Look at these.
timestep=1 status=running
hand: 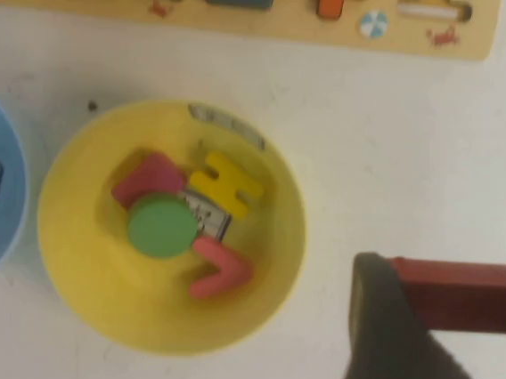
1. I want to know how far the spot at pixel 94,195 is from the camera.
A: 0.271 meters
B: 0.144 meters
A
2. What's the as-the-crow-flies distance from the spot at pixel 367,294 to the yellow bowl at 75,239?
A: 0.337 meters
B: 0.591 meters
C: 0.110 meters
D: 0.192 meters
D
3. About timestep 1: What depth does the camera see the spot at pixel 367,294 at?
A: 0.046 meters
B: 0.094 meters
B
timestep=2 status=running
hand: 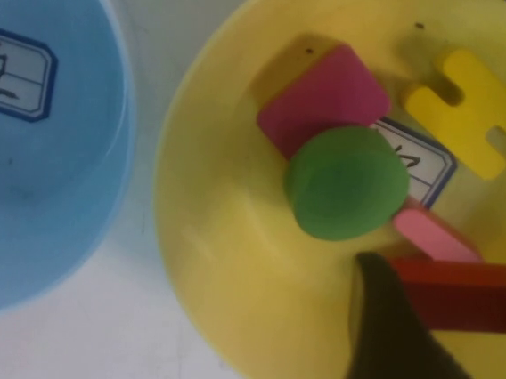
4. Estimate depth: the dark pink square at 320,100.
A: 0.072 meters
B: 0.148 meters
B
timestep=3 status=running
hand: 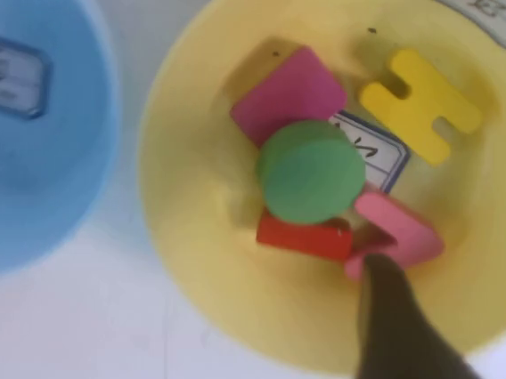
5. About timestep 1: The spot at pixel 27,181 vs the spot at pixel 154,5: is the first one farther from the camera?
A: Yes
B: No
B
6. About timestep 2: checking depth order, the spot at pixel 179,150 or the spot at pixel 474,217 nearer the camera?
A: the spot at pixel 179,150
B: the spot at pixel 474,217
A
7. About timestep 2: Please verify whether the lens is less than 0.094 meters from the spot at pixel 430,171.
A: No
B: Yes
A
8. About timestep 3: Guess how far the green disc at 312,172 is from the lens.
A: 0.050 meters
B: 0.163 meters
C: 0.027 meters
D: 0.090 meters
B
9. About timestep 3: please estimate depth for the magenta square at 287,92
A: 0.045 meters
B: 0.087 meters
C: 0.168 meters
C
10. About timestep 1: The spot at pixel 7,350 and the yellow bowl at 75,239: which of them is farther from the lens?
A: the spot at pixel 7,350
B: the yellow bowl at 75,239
A
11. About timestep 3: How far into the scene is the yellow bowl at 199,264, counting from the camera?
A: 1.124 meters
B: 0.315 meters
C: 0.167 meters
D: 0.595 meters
C
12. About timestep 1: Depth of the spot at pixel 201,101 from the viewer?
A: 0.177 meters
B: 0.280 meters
B
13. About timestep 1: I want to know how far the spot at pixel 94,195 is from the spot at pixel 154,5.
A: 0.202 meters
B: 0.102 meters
B
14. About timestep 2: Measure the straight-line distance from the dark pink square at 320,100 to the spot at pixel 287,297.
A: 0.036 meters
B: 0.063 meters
B
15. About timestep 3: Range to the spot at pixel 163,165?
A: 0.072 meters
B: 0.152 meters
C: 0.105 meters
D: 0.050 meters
B
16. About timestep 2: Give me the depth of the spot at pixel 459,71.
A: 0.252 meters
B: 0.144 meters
B
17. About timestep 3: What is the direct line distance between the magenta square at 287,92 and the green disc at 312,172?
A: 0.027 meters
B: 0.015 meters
A
